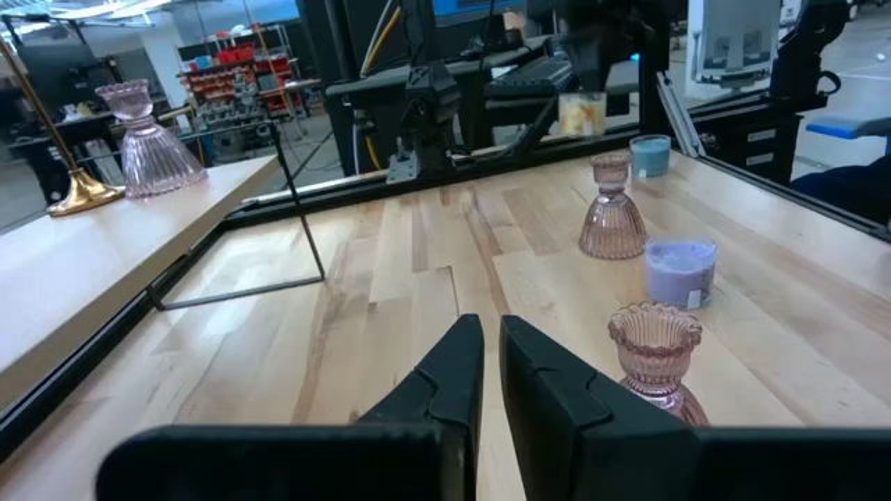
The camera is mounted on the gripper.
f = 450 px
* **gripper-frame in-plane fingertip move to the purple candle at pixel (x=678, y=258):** 160 mm right; 62 mm down
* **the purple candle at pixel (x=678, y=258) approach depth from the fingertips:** 219 mm
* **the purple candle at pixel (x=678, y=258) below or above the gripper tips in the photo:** above
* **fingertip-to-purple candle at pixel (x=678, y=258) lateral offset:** 160 mm right
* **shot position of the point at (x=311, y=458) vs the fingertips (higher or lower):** lower
